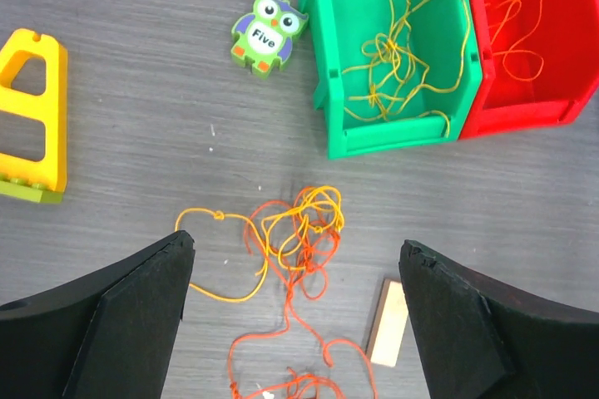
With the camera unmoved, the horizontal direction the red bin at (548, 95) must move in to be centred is left.
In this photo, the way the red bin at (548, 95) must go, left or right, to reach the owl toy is left.
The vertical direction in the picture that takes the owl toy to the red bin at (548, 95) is down.
